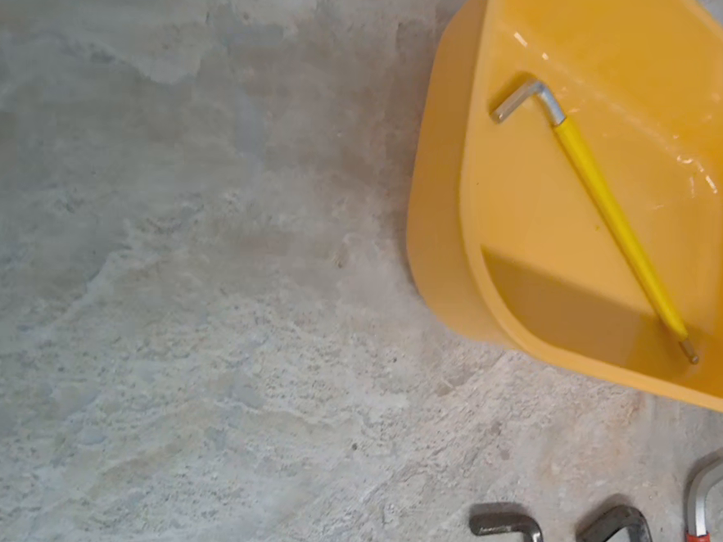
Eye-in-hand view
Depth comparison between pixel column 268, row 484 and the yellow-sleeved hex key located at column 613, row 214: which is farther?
the yellow-sleeved hex key located at column 613, row 214
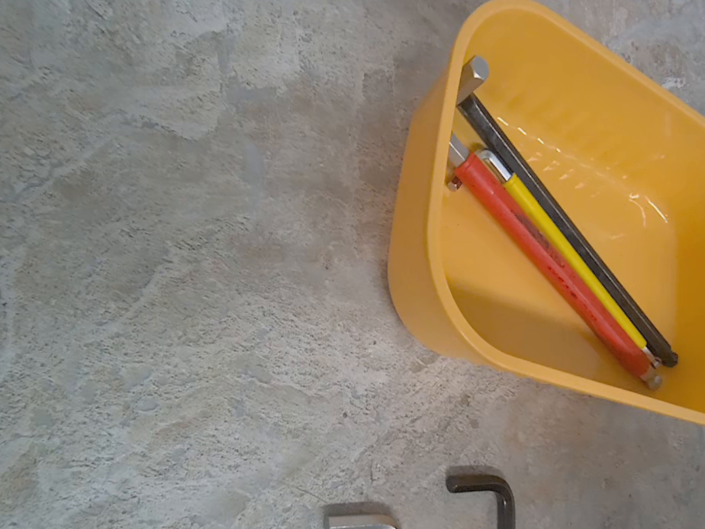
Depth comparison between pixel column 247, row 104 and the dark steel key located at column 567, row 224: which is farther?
the dark steel key located at column 567, row 224
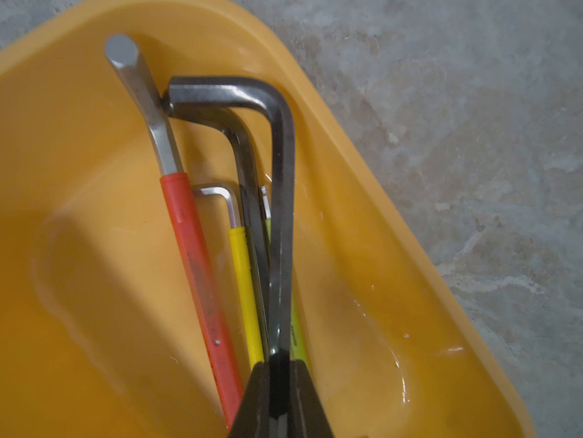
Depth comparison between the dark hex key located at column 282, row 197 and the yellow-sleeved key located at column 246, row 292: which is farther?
the yellow-sleeved key
